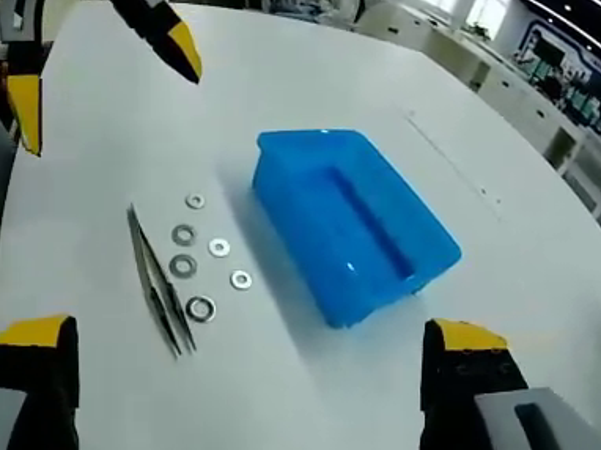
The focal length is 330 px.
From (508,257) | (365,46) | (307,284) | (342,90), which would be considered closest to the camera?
(307,284)

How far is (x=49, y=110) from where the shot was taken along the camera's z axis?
26.4cm

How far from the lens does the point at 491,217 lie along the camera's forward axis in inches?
16.97

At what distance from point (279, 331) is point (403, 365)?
0.102m

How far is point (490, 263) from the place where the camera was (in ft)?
1.171

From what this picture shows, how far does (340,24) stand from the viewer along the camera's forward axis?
1962 mm

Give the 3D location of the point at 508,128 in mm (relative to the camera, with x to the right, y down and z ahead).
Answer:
(659, -265, 854)

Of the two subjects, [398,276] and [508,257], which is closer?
[398,276]

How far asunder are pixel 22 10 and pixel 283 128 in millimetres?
311

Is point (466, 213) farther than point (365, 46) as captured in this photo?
No

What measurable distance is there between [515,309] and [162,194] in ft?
1.283

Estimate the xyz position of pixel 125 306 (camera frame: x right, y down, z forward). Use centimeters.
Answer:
(-10.9, 5.6, 18.8)

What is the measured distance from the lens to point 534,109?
1.974 meters

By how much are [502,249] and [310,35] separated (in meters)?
0.659

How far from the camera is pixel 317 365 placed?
21.2 cm

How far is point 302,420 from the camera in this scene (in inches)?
7.22

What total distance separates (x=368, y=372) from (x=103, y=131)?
31.8cm

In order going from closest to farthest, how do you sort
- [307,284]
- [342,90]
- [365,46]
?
[307,284]
[342,90]
[365,46]

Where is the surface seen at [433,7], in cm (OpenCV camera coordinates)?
(230.8, -336.7, 422.8)

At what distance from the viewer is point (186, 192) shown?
0.882ft

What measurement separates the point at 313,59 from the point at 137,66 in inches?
14.11

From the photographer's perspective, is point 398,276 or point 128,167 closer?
point 128,167

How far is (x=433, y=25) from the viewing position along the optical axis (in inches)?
99.71
